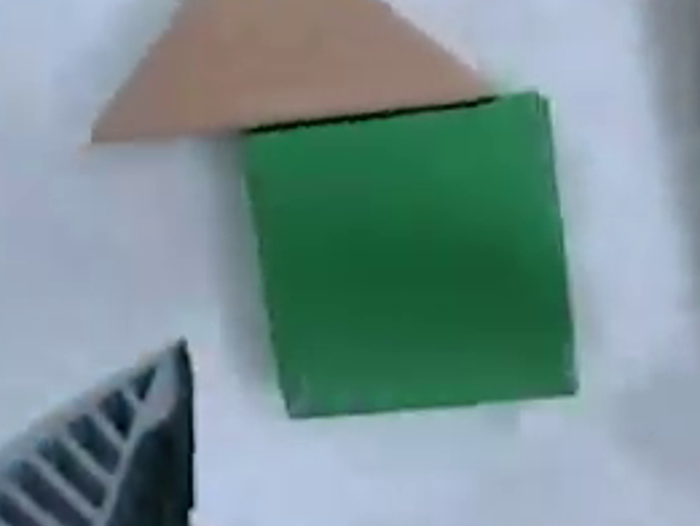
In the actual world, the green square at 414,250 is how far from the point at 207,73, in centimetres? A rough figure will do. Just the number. 3
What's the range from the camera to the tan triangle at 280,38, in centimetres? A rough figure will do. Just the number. 14
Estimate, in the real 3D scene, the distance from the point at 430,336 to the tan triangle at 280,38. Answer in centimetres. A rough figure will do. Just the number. 4
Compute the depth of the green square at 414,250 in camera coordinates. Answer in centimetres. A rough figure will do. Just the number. 14
